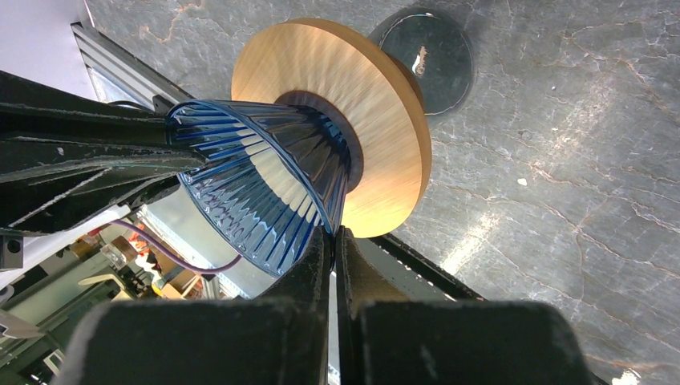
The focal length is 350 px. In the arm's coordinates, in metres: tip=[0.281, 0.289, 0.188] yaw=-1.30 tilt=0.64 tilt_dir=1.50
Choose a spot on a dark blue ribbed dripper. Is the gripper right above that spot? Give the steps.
Dark blue ribbed dripper: pixel (268, 188)
Going straight down, the gripper lands at: (374, 192)
Error right in the picture ≈ -0.062 m
Error up in the picture ≈ -0.016 m
Picture right, in the arm's axes = (cos(yaw), sin(yaw)) = (cos(-1.30), sin(-1.30)) = (0.267, -0.964)
Picture up, in the arm's axes = (-sin(yaw), cos(yaw)) = (0.964, 0.267)
Move = error right * picture right + error up * picture up = -0.062 * (0.267, -0.964) + (-0.016) * (0.964, 0.267) = (-0.032, 0.055) m
Target = tip + move = (0.281, 0.289) + (-0.032, 0.055) = (0.249, 0.344) m
Distance to move = sqrt((-0.032)^2 + 0.055^2) = 0.064 m
Lined up (within 0.02 m)? 0.064 >= 0.02, so no
